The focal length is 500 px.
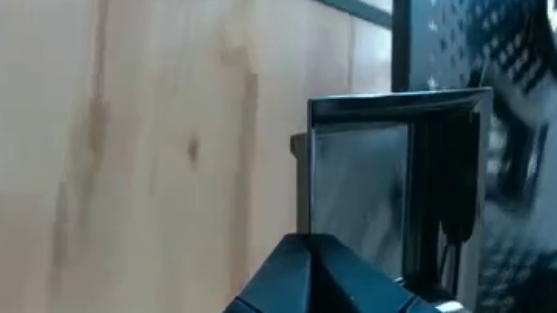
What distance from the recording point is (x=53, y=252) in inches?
11.52

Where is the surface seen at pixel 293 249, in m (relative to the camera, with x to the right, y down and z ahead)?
(0.003, 0.018, 0.097)

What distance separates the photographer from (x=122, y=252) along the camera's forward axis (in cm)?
31.5

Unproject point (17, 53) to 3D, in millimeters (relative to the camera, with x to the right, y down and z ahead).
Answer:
(-155, -61, 298)

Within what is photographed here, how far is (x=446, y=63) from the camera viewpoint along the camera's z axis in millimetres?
275

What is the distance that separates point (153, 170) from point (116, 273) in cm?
7.1

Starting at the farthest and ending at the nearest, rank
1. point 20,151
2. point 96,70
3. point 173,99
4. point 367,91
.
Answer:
point 367,91 → point 173,99 → point 96,70 → point 20,151

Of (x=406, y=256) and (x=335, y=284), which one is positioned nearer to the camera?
(x=335, y=284)

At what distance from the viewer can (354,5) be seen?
45.5 cm

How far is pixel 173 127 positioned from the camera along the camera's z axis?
0.35m

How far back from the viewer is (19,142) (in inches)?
11.47

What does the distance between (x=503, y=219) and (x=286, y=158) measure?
0.17 metres

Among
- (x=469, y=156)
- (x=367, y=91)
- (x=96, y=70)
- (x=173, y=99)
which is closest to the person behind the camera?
(x=469, y=156)

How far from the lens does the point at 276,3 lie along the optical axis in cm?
41.0

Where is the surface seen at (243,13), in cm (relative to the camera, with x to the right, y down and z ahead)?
(-2.7, -11.0, 39.0)

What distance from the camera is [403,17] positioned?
0.879 feet

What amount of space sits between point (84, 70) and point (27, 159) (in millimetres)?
67

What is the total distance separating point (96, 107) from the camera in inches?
12.56

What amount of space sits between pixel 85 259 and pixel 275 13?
236 millimetres

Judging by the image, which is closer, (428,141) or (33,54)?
(428,141)

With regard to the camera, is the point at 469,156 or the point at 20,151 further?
the point at 20,151

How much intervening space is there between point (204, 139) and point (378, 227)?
24.5 cm

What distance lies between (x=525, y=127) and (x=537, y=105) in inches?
0.87
